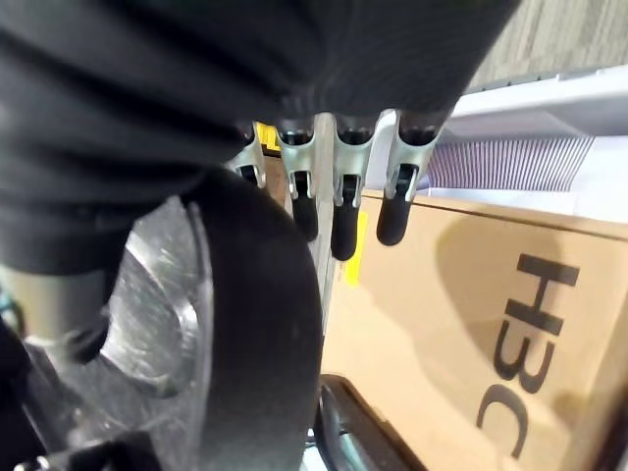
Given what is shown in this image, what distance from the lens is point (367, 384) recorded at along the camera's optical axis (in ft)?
1.256

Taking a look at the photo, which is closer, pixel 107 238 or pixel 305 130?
pixel 107 238

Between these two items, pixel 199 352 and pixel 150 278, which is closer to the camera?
pixel 199 352

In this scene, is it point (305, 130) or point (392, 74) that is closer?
point (392, 74)

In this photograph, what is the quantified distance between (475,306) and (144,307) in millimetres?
248

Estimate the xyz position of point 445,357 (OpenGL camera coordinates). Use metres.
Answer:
(0.134, -0.097, -0.283)

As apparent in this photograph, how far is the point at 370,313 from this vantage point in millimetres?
382

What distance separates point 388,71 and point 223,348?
0.267 feet

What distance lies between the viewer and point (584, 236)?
0.188m

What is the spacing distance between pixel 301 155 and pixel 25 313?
0.099 meters

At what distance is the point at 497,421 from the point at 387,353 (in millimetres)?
125

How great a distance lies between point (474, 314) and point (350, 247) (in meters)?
0.164

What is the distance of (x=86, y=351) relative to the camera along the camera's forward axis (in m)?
0.089

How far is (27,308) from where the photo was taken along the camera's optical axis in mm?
71

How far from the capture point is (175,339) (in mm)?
111

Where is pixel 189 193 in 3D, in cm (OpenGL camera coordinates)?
(-3.1, 1.6, -8.8)

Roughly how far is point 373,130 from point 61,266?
9.6 centimetres

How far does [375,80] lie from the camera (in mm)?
70

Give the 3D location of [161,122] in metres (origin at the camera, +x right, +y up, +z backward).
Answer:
(-0.023, 0.022, -0.053)

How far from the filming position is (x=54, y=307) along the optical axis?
0.237ft

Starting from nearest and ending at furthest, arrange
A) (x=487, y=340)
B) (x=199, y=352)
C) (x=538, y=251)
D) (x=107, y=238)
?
(x=107, y=238) < (x=199, y=352) < (x=538, y=251) < (x=487, y=340)

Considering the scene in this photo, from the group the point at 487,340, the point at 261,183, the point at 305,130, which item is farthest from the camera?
the point at 487,340

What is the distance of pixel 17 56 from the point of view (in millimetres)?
42
